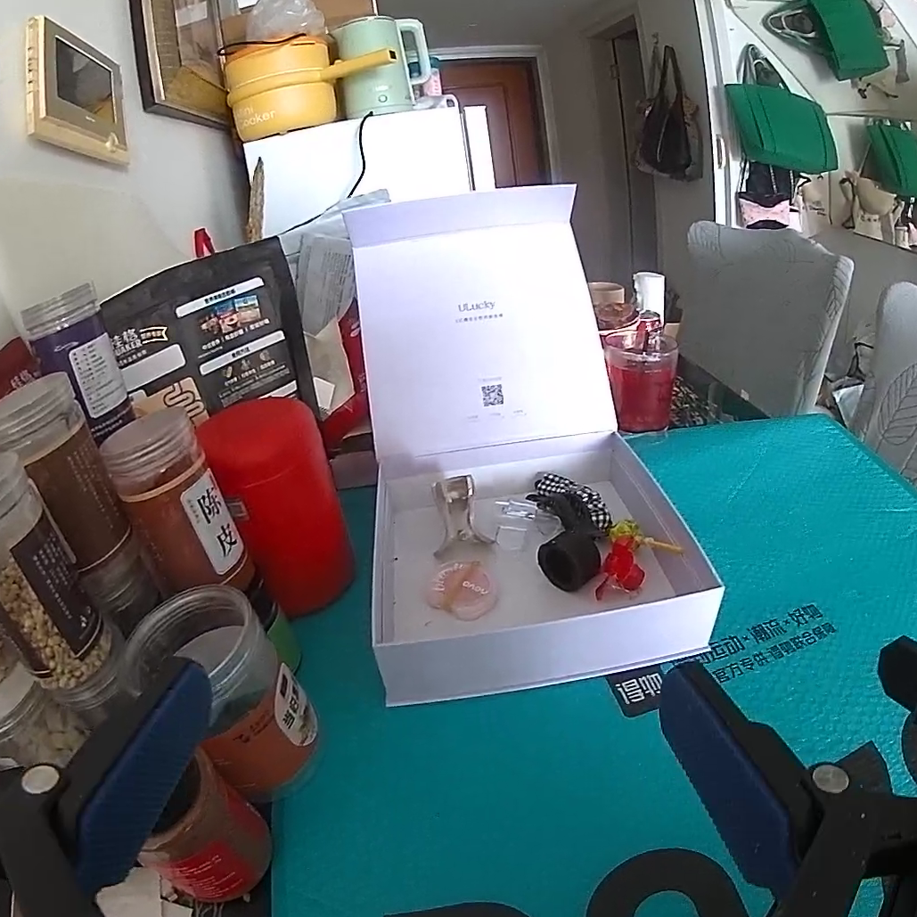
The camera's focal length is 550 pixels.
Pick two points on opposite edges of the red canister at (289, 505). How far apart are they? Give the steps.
Real size ≈ 16.5 cm
Edge pixels: (244, 402), (331, 600)
Apparent size = sqrt((331 - 244)^2 + (600 - 402)^2) = 216 px
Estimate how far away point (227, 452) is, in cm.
34.2
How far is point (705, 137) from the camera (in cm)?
156.3
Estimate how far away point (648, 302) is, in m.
0.76
